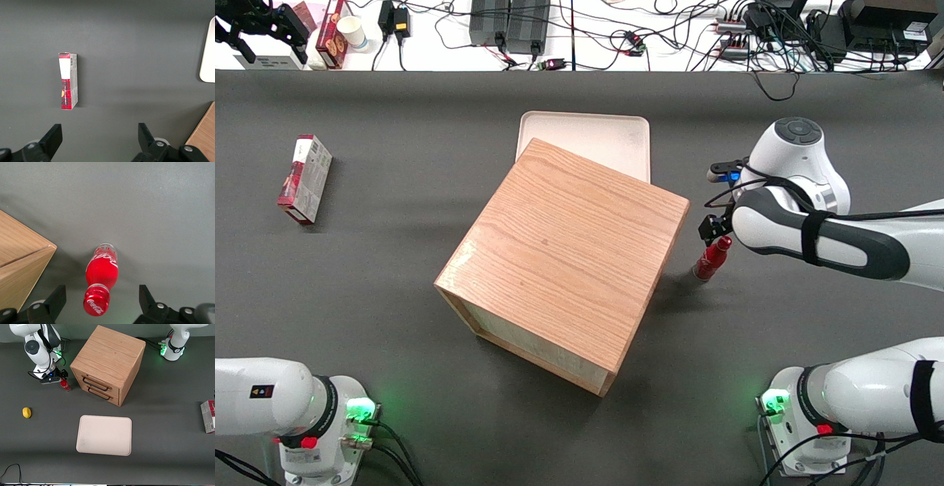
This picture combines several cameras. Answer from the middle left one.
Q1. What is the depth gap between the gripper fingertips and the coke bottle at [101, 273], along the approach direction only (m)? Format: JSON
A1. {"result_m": 0.031}

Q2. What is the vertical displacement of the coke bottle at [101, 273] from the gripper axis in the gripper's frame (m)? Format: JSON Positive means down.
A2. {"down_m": -0.006}

